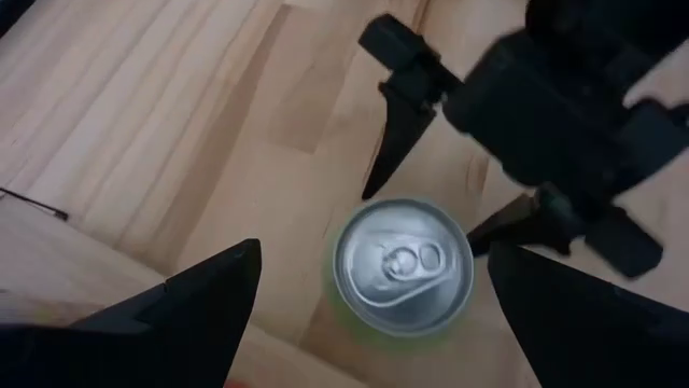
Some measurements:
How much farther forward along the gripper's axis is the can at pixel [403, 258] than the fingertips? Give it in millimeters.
About 16 mm.

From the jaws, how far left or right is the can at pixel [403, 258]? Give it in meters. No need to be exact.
Looks like 0.01 m right.

